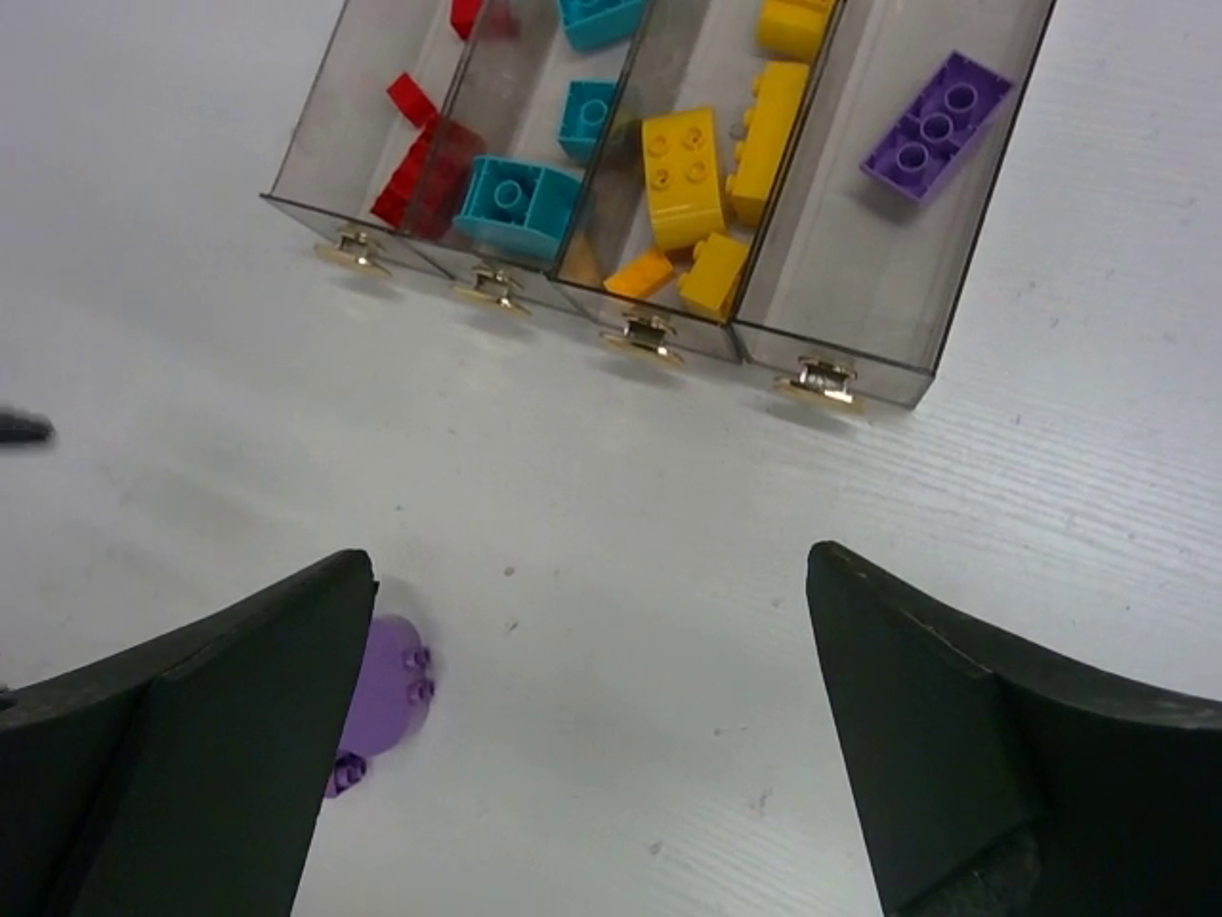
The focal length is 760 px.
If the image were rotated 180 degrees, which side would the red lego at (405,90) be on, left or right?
right

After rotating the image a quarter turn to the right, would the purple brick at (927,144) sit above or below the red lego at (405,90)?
below

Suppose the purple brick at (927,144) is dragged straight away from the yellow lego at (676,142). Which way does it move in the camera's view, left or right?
right

